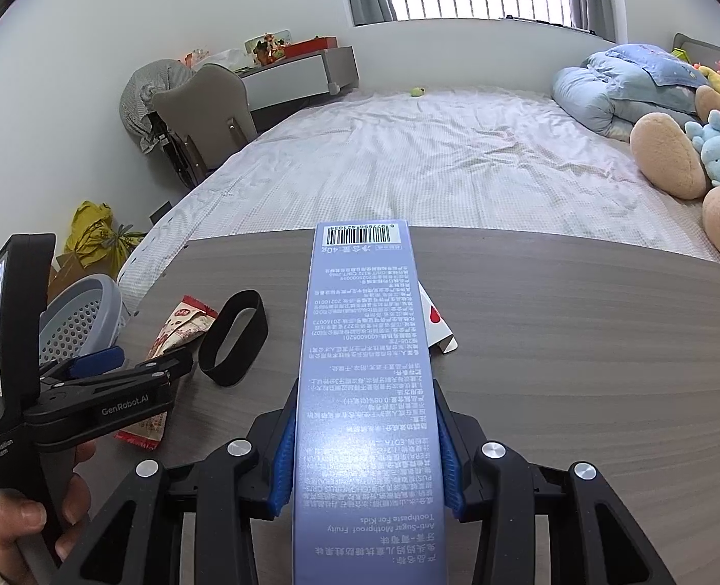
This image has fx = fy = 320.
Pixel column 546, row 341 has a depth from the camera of 16.7 cm.
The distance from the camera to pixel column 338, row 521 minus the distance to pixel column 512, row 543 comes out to 2.7 cm.
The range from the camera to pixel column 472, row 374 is 16.4 cm.
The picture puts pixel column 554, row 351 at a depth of 16.1 cm.
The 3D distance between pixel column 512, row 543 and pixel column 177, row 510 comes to 8.1 cm.
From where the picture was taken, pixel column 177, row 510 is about 5.8 cm away.
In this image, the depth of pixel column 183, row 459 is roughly 15.4 cm.
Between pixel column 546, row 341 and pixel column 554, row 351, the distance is 0.8 cm.
